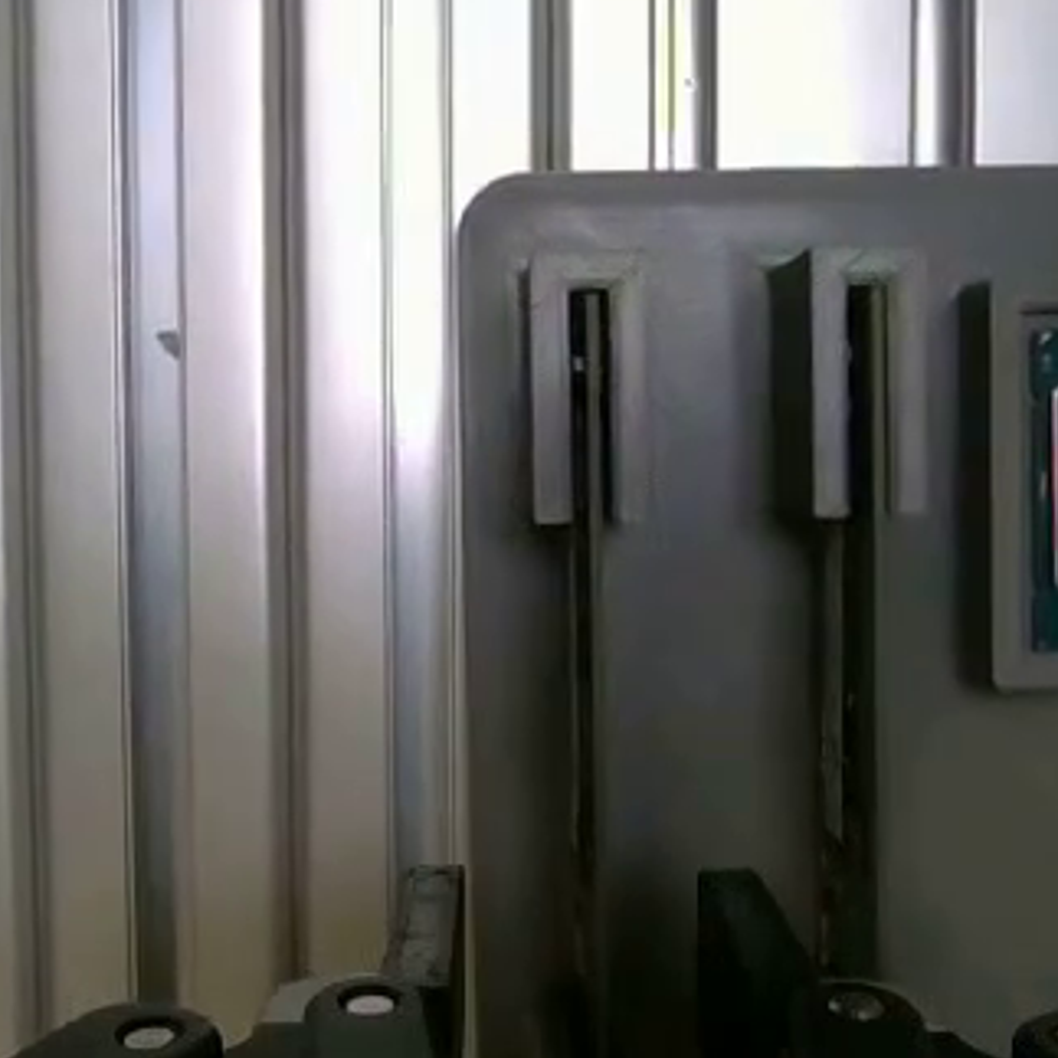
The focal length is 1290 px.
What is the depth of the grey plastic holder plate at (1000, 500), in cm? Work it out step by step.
True span ≈ 13.0 cm
Endpoints: (997, 170), (1007, 1035)
Span in pixels = √((1007 − 997)² + (1035 − 170)²) = 865 px
Distance from the camera = focal length × true span / span in pixels = 1290 × 13.0 / 865 = 19.4 cm
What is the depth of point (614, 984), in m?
0.191
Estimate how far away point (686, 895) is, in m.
0.191
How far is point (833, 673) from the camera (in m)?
0.190
